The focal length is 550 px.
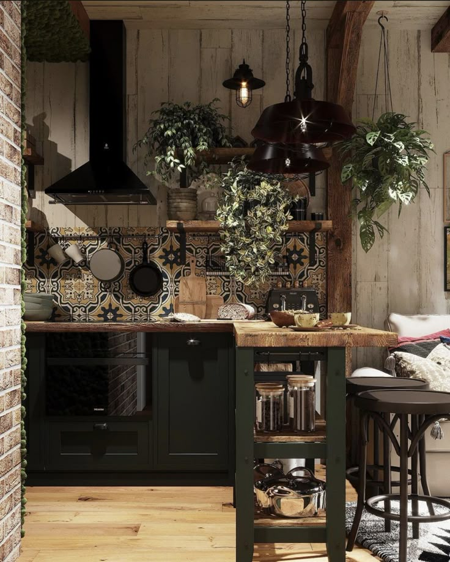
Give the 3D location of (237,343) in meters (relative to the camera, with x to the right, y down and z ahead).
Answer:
(0.05, 0.25, 2.24)

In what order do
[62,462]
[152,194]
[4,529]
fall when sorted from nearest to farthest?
[4,529] → [62,462] → [152,194]

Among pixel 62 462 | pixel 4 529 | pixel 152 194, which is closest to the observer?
pixel 4 529

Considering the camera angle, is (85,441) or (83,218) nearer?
(85,441)

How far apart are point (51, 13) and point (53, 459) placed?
9.29ft

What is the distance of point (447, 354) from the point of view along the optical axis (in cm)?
335

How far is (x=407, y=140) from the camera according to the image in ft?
12.4

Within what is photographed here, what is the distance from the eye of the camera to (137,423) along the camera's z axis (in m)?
3.53

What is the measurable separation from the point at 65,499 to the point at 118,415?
22.7 inches

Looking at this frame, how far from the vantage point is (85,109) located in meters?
4.27

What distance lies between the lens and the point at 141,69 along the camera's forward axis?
429 centimetres

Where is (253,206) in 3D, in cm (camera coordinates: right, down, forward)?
(20, -52, 385)

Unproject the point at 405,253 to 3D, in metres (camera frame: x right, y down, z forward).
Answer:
(1.39, -0.22, 4.26)

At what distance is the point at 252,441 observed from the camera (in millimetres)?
2234

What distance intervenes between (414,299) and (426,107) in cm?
149

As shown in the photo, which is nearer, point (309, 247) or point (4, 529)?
point (4, 529)

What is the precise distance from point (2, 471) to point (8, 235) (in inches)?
36.7

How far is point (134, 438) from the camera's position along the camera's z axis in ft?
11.6

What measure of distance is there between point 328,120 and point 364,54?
2.48 meters

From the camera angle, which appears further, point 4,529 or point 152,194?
point 152,194

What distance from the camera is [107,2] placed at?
12.7 feet

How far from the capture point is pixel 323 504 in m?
2.37

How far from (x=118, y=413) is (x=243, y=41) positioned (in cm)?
295
